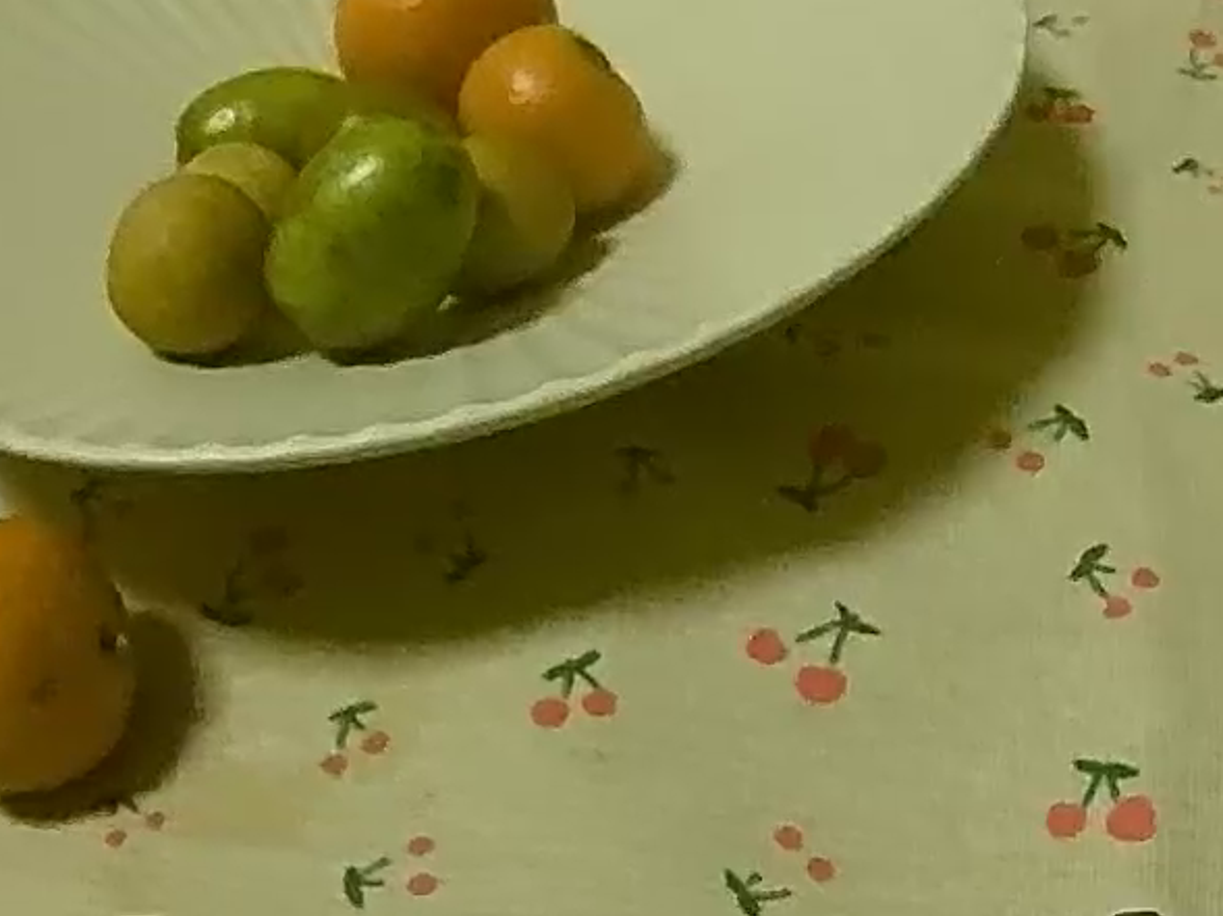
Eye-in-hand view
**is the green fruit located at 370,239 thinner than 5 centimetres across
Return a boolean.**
true

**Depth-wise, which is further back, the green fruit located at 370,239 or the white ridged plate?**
the white ridged plate

